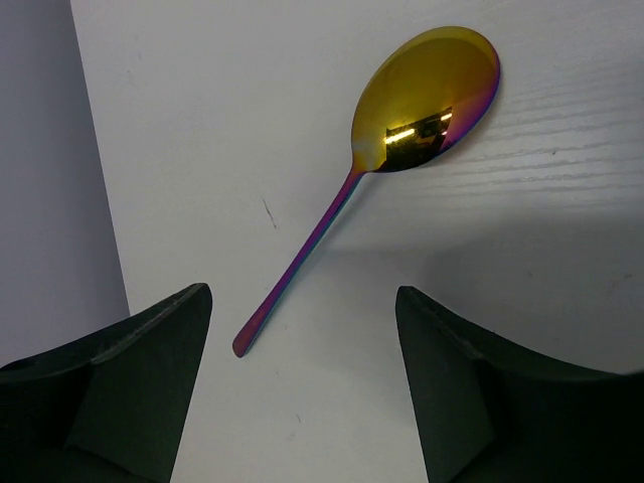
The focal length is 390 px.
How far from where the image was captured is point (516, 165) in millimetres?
125

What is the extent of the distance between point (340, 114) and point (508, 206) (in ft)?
0.252

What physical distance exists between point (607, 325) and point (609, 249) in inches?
0.93

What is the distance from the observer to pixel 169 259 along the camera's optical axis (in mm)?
277

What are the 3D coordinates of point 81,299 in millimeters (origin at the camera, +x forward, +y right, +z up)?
(346, -210, -46)

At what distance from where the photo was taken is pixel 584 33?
10.9 centimetres

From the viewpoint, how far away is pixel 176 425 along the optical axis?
11.6 cm

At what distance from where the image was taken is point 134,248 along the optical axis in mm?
309

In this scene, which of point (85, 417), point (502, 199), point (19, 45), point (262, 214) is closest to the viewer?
point (85, 417)

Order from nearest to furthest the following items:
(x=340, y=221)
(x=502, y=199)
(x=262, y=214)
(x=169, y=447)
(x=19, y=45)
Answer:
1. (x=169, y=447)
2. (x=502, y=199)
3. (x=340, y=221)
4. (x=262, y=214)
5. (x=19, y=45)

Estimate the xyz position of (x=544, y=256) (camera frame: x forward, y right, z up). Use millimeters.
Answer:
(125, 73, -3)

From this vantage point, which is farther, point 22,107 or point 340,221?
point 22,107

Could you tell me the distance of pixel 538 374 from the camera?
64 millimetres

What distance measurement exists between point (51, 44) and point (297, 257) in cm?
30.6

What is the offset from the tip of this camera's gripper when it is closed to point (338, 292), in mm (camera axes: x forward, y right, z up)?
(33, 15, -4)

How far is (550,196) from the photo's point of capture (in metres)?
0.121

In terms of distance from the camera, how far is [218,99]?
21.2 centimetres

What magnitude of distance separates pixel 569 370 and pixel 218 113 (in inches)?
7.88

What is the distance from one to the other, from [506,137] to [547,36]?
0.030 m

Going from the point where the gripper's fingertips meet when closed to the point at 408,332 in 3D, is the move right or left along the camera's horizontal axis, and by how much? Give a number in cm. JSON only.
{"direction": "right", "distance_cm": 3.5}

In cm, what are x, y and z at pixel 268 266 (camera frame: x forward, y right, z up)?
(21.1, -2.7, -1.0)

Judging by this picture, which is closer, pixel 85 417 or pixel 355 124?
pixel 85 417

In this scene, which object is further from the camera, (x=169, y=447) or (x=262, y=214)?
(x=262, y=214)

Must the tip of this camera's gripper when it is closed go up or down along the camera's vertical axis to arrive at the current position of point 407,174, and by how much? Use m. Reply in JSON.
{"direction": "up", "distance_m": 0.045}

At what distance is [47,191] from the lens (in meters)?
0.326

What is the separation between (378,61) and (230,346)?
7.19 inches

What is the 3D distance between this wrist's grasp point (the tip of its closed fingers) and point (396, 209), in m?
0.049
